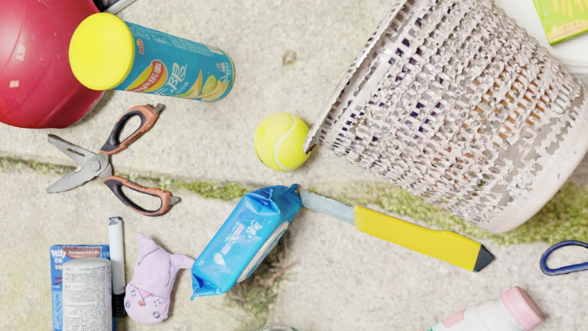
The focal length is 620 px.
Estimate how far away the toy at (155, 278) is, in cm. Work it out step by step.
Edge pixels: (164, 249), (131, 318)
Real span across the view ≈ 9.5 cm
Span in pixels = √((164 − 131)² + (318 − 249)²) = 76 px
Depth = focal length × real span ÷ span in pixels = 620 × 9.5 ÷ 76 = 77.5 cm
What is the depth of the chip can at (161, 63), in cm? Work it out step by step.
Edge pixels: (70, 43), (233, 84)
Real span across the view ≈ 18.1 cm
Span in pixels = √((233 − 70)² + (84 − 43)²) = 168 px
Depth = focal length × real span ÷ span in pixels = 620 × 18.1 ÷ 168 = 66.8 cm
